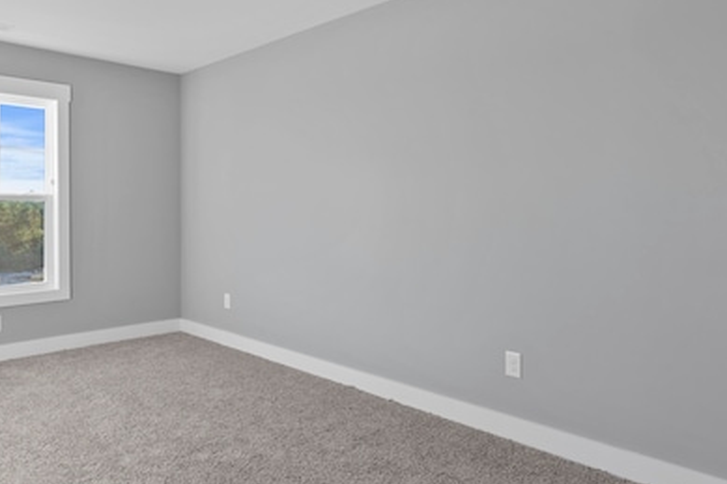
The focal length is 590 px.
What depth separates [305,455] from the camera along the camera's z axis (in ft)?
9.44

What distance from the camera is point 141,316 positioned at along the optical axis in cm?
514

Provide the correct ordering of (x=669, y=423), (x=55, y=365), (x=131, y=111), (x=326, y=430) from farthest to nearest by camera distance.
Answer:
(x=131, y=111)
(x=55, y=365)
(x=326, y=430)
(x=669, y=423)

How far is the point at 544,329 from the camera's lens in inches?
119

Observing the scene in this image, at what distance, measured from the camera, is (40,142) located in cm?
449

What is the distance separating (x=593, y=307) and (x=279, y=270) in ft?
7.61

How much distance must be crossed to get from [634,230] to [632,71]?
690 millimetres

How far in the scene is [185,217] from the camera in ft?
17.5

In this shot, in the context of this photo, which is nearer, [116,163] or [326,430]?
[326,430]

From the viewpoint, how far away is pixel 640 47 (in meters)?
2.64

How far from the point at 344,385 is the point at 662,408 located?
1889mm

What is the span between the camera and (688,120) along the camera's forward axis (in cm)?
253

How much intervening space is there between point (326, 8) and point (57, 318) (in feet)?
10.6

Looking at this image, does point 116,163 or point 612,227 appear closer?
point 612,227

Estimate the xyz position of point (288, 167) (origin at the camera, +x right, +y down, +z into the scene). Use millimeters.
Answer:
(-565, -560, 4317)

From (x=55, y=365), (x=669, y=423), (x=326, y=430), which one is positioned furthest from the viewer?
(x=55, y=365)

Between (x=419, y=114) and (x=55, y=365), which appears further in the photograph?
(x=55, y=365)

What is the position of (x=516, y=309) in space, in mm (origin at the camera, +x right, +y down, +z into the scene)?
(760, 333, 3112)

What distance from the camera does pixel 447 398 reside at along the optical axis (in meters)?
3.44

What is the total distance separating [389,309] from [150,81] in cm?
312

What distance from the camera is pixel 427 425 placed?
331 centimetres

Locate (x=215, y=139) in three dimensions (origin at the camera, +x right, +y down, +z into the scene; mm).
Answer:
(-1286, -894, 4952)

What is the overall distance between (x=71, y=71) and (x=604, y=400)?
4406 millimetres
